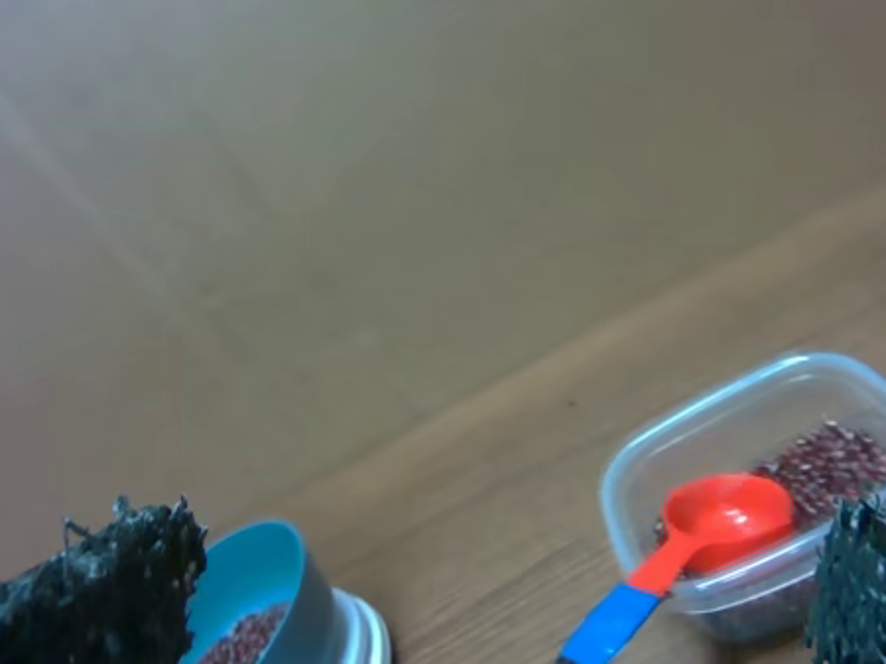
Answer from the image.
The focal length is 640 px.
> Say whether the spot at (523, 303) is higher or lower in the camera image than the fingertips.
higher
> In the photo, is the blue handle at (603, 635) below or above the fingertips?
below
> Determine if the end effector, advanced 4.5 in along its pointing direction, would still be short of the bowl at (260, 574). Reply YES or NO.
YES
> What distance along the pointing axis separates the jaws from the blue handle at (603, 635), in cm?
11.0 cm
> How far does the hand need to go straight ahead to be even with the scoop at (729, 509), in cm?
19.2 cm
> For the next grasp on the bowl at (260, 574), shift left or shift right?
left
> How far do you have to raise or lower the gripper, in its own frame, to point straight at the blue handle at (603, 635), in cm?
down 16.0 cm
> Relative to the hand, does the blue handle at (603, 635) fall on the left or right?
right
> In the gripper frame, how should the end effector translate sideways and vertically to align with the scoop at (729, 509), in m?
right 0.112 m and down 0.167 m
